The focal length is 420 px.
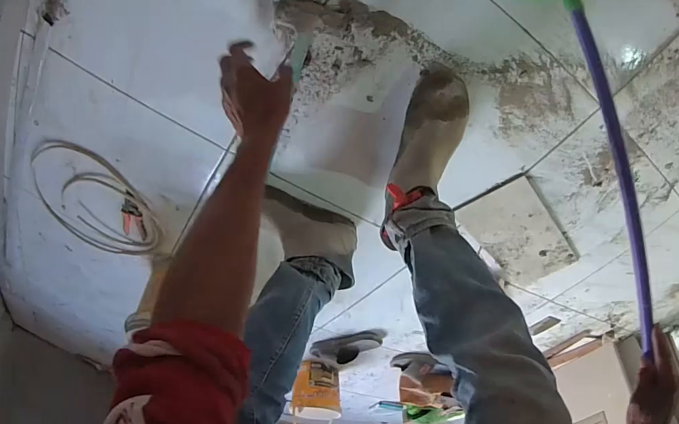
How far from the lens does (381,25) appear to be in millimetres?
573

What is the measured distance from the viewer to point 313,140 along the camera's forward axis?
2.457 feet

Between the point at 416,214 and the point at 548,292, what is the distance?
74.5 cm

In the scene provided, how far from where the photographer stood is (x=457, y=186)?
80.4 centimetres

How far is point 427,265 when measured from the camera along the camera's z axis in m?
0.530

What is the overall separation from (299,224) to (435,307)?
0.411 meters

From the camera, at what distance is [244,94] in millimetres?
503

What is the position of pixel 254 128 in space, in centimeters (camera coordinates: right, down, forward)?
(-10.7, -10.1, 50.9)

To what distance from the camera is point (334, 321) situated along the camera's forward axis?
4.139 ft

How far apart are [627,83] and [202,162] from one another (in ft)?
2.735

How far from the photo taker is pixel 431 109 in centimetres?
62.0

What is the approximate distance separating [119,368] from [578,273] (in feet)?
3.691

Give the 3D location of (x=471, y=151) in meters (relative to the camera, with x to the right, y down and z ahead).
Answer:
(0.242, -0.110, 0.738)

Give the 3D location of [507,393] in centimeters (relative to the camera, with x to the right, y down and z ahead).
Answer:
(15.2, 17.9, 35.0)

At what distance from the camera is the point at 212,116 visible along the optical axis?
72.3cm

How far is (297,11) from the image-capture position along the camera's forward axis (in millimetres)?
520
